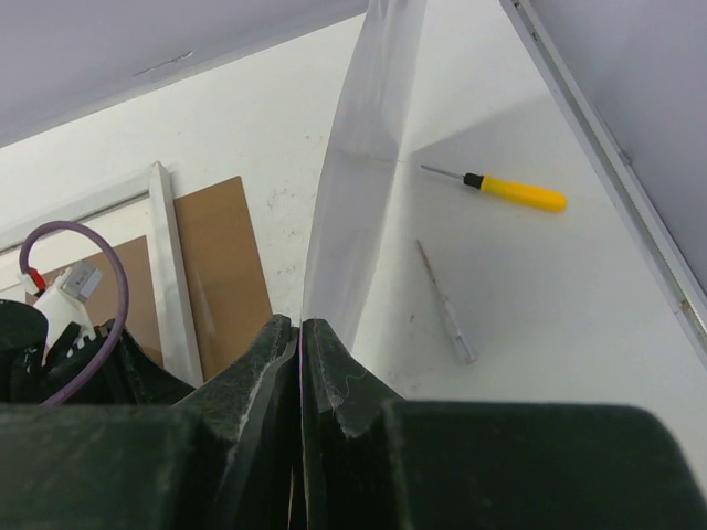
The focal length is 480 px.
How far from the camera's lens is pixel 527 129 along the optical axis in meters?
0.536

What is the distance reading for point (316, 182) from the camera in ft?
1.816

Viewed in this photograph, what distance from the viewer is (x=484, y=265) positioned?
488 mm

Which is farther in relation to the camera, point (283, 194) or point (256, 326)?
point (283, 194)

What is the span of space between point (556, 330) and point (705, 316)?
123 millimetres

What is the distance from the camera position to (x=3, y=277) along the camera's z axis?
0.577 metres

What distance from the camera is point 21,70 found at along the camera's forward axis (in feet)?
2.021

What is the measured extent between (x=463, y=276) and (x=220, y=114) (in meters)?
0.375

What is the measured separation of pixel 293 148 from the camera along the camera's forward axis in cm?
57.6

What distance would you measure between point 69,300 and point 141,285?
17.1 centimetres

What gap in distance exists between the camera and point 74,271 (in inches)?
15.27

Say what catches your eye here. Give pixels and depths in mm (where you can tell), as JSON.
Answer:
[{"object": "sheet", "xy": [367, 188]}, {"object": "thin clear rod", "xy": [445, 303]}, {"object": "yellow-handled screwdriver", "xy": [516, 191], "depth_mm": 496}]

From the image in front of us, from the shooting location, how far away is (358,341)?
1.574 feet

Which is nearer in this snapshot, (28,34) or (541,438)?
(541,438)

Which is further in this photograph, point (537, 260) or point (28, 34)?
point (28, 34)

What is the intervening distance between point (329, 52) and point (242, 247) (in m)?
0.288

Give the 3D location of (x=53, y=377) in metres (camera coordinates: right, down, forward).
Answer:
(-0.216, 0.081, 0.324)

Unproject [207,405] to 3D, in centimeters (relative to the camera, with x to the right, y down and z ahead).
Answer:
(-2.3, 2.2, 7.4)
